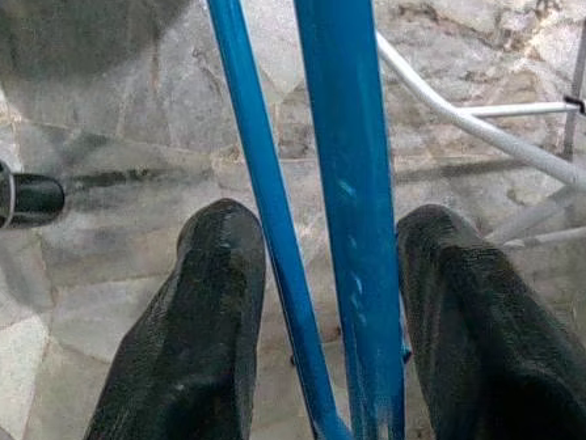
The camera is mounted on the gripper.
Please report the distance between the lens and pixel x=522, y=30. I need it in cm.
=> 102.7 centimetres
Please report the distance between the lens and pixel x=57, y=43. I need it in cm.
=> 73.8 centimetres
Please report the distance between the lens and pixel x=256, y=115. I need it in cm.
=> 13.4 centimetres
